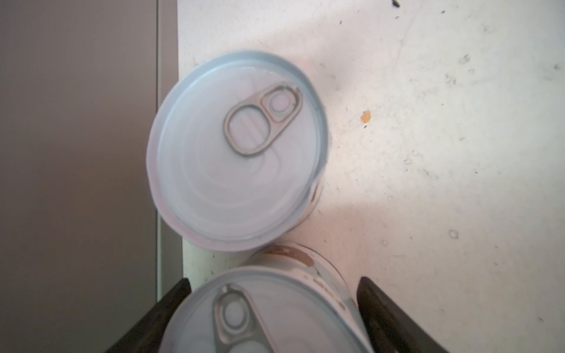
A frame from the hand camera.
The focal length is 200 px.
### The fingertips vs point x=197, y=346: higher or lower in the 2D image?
In the 2D image, the fingertips appear higher than point x=197, y=346.

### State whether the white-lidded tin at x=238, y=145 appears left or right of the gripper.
Left, that's it.

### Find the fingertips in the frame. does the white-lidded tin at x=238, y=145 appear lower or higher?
The white-lidded tin at x=238, y=145 is higher in the frame.

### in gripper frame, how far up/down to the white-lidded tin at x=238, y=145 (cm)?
Shift 6.3cm up.

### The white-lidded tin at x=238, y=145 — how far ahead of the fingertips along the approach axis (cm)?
1.3cm along the approach axis.

